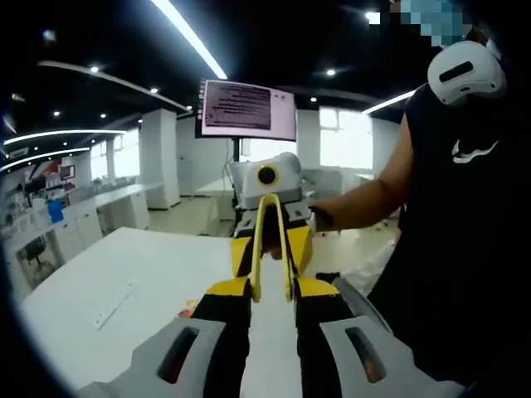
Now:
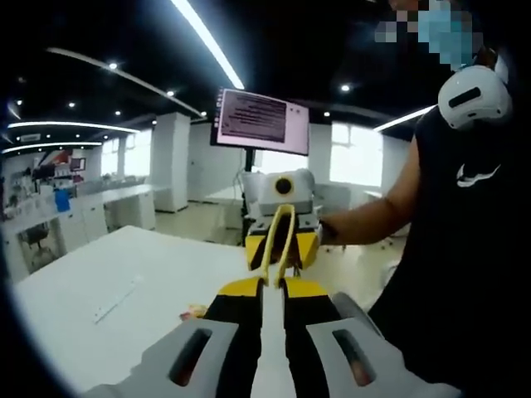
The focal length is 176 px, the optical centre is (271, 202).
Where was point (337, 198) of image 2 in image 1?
[328, 182]
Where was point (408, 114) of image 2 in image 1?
[397, 96]
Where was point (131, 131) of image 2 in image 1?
[118, 132]
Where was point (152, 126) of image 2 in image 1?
[138, 125]
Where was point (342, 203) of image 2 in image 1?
[334, 187]
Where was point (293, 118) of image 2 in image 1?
[278, 105]
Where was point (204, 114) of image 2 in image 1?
[189, 108]
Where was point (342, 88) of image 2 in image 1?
[327, 73]
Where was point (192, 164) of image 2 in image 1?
[182, 159]
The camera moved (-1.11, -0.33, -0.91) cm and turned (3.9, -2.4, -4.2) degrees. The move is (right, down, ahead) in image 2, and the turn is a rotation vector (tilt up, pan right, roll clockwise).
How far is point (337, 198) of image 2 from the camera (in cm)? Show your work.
In image 1: (328, 182)
Lens distortion: small
Without the rotation = (328, 182) rotated by (-3.9, 2.4, 4.2) degrees = (337, 198)
Disparity in x = 337 - 337 = 0 px, too small to triangulate
Estimated depth ≈ 324.0 cm
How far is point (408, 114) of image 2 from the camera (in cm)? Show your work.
In image 1: (397, 96)
Lens distortion: too large to triangulate
Estimated depth ≈ 272.8 cm
